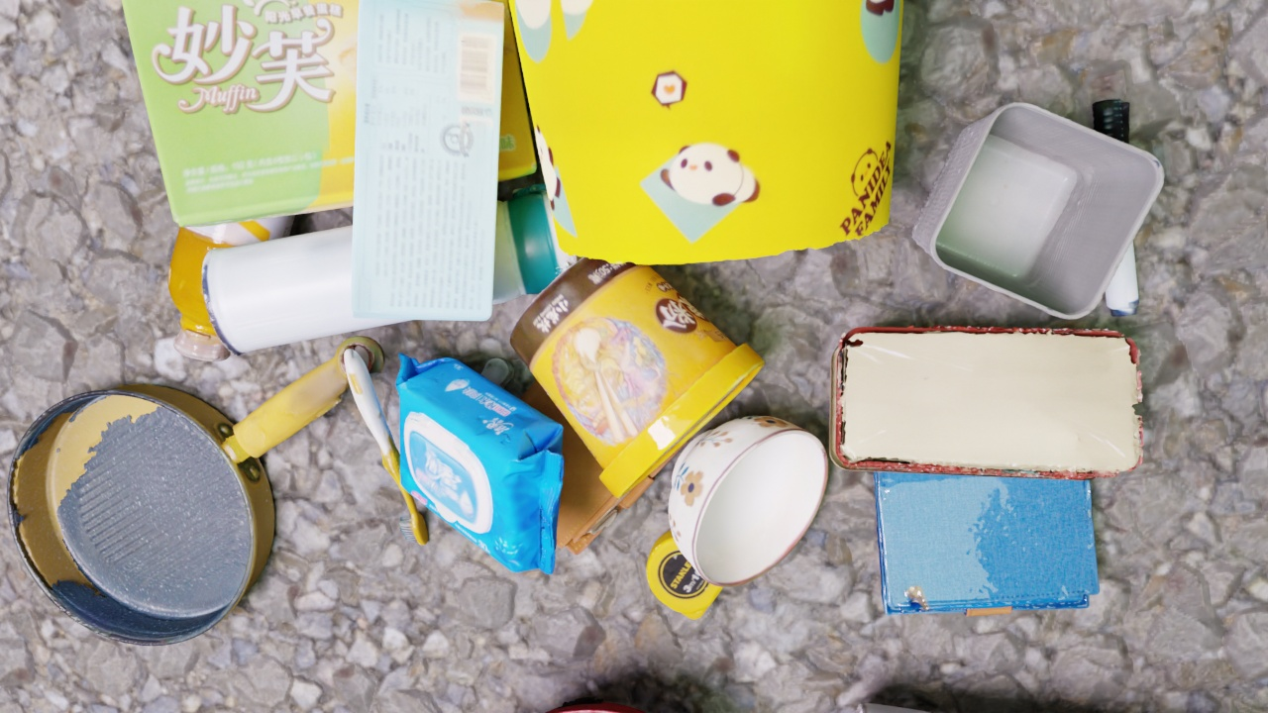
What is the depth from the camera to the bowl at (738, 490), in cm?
58.6
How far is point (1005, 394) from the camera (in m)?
0.502
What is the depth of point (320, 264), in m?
0.529
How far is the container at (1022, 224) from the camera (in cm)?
51.2
